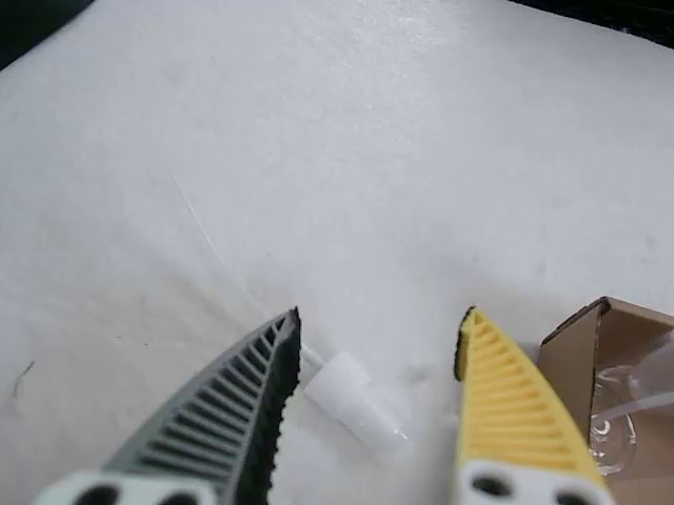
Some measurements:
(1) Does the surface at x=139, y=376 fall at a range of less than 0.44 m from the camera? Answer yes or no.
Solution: Yes
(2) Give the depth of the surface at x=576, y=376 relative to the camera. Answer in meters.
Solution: 0.174 m
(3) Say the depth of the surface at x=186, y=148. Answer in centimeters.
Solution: 27.4 cm
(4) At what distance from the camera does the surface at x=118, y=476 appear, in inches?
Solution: 3.0 in
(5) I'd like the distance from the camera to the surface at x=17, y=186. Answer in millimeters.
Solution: 249 mm
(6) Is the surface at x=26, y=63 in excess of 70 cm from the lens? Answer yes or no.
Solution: No
